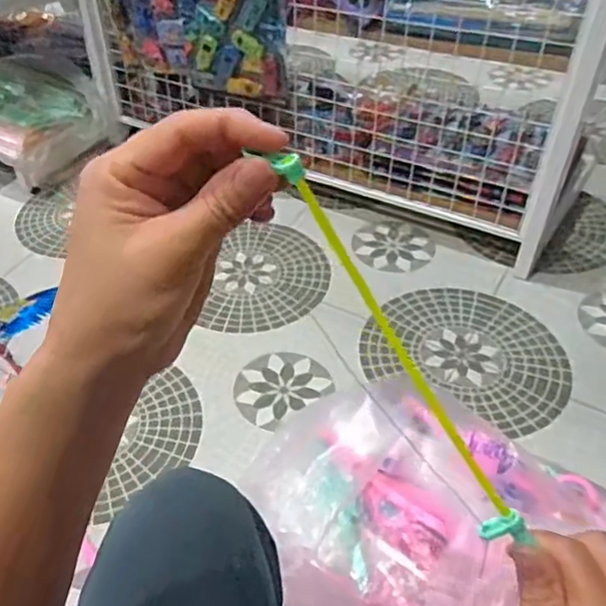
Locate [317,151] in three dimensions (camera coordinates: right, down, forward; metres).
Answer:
(0.025, -0.358, 1.503)

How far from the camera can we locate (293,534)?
0.882m

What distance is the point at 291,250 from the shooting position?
1.479m

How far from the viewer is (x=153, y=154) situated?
25.8 centimetres

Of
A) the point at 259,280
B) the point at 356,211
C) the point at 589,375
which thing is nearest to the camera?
the point at 589,375

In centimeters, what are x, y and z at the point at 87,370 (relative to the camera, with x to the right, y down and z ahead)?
(-9.4, 2.9, 26.6)

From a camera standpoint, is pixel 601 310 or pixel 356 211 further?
pixel 356 211

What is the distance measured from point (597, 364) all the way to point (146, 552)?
3.338ft

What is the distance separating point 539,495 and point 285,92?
37.75 inches

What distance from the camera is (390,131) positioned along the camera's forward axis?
1442 mm

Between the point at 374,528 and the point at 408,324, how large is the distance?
48.2 cm

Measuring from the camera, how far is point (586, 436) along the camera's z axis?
1.151 m

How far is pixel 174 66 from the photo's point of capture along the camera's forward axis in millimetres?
1532

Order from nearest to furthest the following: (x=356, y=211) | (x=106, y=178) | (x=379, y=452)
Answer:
(x=106, y=178), (x=379, y=452), (x=356, y=211)

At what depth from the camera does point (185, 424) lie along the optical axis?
3.724 feet

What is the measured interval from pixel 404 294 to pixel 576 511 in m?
0.540

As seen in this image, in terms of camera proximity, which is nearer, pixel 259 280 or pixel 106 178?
pixel 106 178

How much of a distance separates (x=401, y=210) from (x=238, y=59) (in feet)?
1.743

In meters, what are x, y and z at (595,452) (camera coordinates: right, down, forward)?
(0.473, 0.244, 1.128)

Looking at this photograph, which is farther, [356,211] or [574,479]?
[356,211]

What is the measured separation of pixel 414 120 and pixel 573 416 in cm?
68.6

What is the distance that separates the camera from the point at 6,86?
66.21 inches

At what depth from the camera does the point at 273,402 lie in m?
1.168
